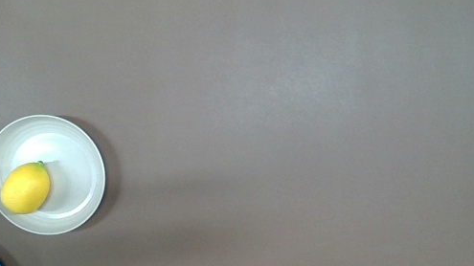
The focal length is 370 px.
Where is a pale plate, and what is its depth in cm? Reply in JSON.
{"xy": [51, 140], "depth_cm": 61.3}
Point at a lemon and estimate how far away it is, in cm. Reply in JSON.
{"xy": [25, 188], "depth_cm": 55.5}
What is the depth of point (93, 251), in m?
0.644
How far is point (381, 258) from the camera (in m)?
0.641
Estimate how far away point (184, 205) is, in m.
0.632
